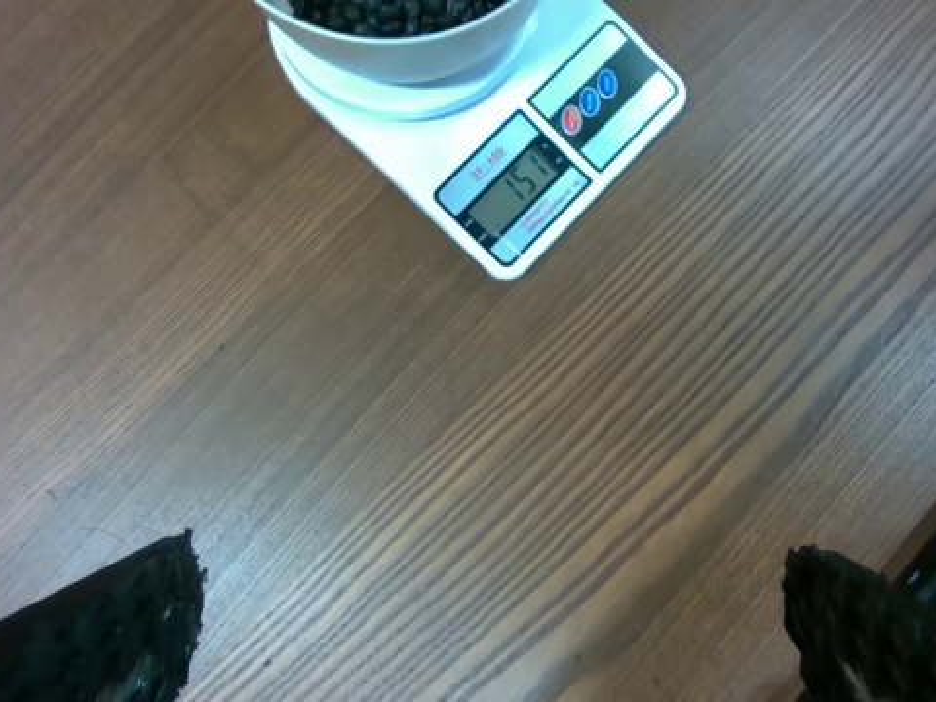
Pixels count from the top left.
Input: How far must the jaws travel forward to reach the level of the scale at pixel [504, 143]? [m] Tell me briefly.
Output: Still 0.275 metres.
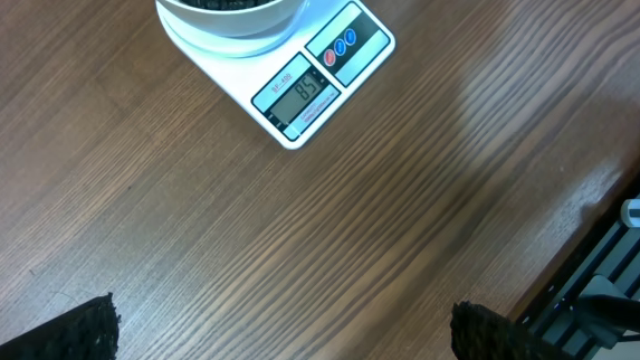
Input: How far must the jaws travel forward to reach the level of the display? [m] Tell me briefly.
Output: Still 0.270 metres.
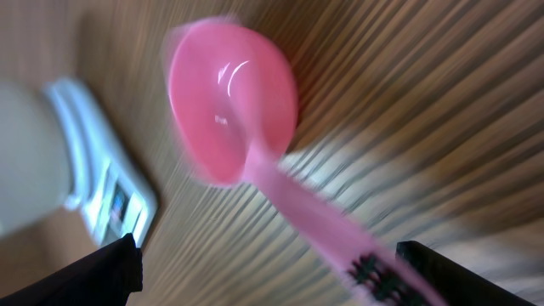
Input: How far must the jaws travel forward to reach the level of the scale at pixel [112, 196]? [m] Tell me briefly.
Output: Still 0.156 metres.
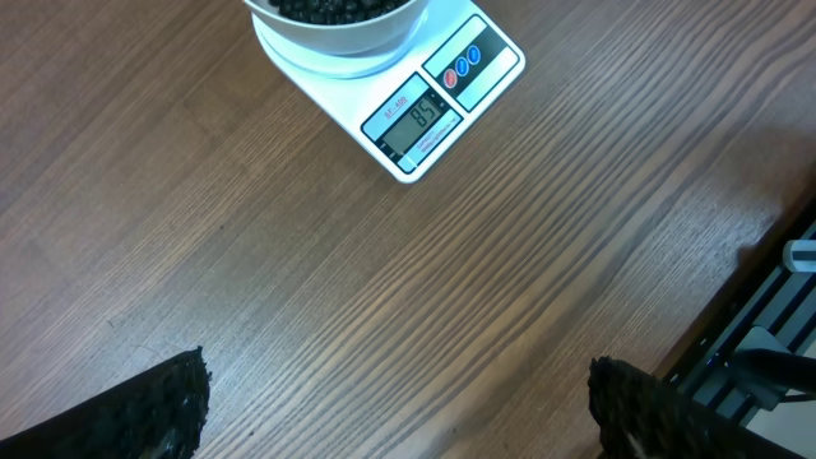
Input: How far must the jaws travel forward to reach the level of the display at pixel [423, 114]? [m] Tell me briefly.
Output: Still 0.270 metres.
